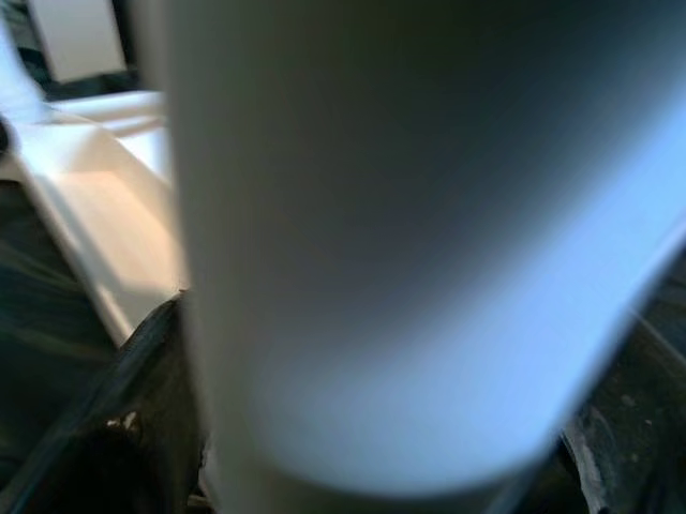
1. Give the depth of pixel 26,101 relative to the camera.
0.257 m.
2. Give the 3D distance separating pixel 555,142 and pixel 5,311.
0.209 m.
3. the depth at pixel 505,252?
0.052 m.
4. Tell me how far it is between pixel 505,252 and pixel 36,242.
0.234 m.
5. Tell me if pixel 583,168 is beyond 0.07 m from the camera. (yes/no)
No.
